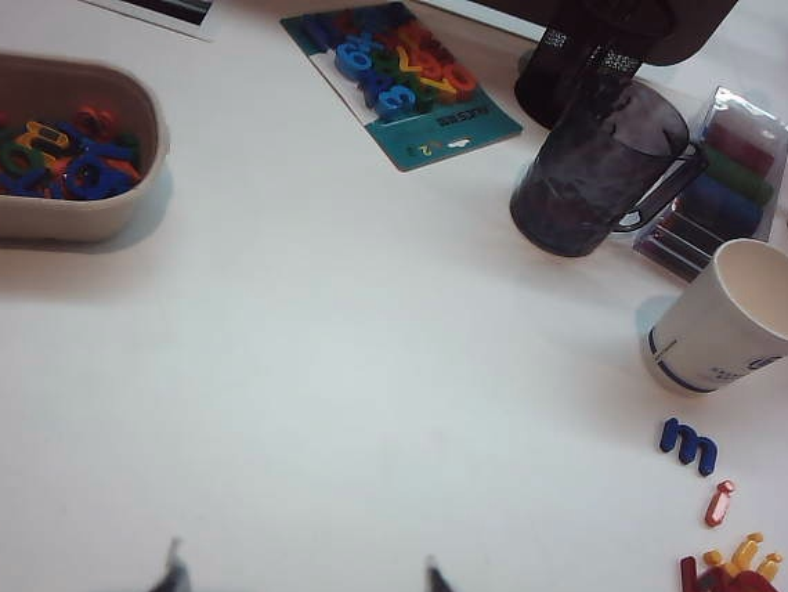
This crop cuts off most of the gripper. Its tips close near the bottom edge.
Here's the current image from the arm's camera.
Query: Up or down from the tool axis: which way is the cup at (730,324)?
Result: Shift down.
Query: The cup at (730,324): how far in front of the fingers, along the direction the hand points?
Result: 9.4 inches ahead.
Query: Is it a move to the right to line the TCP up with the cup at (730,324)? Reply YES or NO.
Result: YES.
